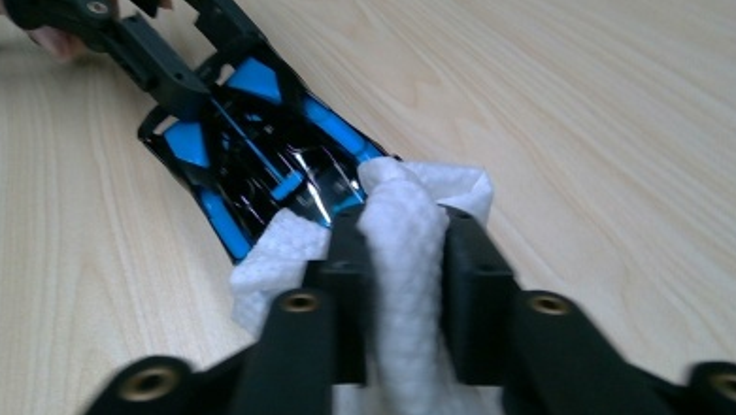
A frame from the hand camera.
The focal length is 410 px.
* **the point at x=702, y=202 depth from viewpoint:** 16.8 cm.
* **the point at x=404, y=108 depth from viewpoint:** 21.4 cm.
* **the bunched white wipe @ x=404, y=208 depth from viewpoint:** 8.2 cm.
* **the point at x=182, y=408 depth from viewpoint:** 5.0 cm.
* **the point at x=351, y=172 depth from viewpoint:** 14.5 cm.
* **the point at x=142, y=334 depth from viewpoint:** 14.6 cm.
